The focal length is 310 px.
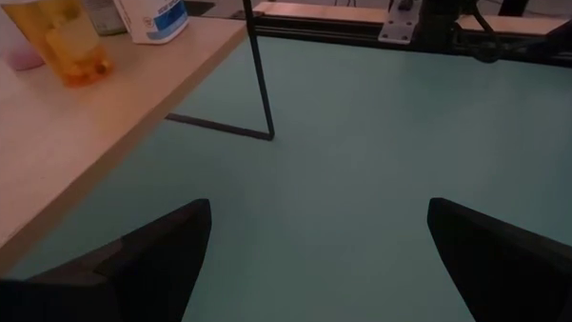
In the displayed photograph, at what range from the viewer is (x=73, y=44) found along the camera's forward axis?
0.212 meters

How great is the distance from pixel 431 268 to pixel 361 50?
36.4 centimetres

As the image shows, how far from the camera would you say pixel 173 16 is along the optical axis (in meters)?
0.254

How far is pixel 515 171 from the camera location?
0.306 metres

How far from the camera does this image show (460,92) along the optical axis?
400 millimetres

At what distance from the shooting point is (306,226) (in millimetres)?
291

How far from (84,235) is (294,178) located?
0.220m

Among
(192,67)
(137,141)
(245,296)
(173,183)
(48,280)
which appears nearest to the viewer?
(48,280)

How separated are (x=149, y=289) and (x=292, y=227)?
227mm

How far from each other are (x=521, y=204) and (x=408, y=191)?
3.96 inches

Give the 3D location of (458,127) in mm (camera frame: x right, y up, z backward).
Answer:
(203, 40, -357)

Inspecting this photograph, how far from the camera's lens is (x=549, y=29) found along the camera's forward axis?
469 mm

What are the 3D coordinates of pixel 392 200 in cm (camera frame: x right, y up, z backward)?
(10.5, -3.9, -30.0)

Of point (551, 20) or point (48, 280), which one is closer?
point (48, 280)

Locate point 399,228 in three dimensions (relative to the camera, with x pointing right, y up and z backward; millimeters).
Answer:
(103, -61, -279)

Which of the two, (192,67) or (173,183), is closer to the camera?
(192,67)

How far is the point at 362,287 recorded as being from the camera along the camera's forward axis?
247 mm

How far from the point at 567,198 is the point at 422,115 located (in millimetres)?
164

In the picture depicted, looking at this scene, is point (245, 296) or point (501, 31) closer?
point (245, 296)

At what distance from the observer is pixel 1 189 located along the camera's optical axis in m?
0.158

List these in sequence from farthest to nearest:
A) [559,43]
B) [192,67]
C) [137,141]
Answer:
[559,43] → [192,67] → [137,141]

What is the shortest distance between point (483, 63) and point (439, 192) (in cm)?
26.1

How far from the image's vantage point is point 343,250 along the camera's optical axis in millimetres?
271
